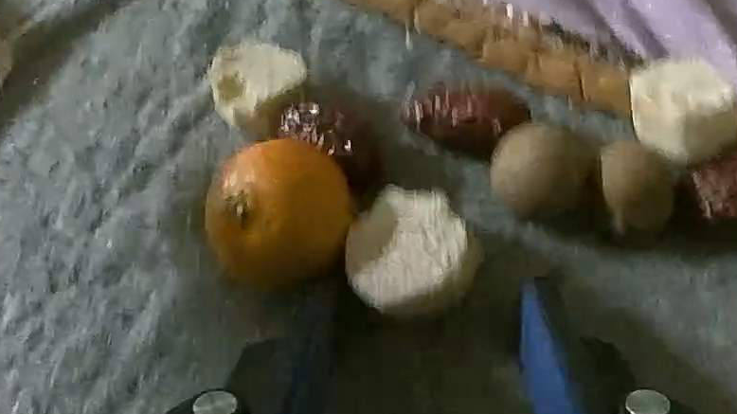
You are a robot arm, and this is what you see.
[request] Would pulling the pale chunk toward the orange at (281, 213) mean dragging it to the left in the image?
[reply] yes
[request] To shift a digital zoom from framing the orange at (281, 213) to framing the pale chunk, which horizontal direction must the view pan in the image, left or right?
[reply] right
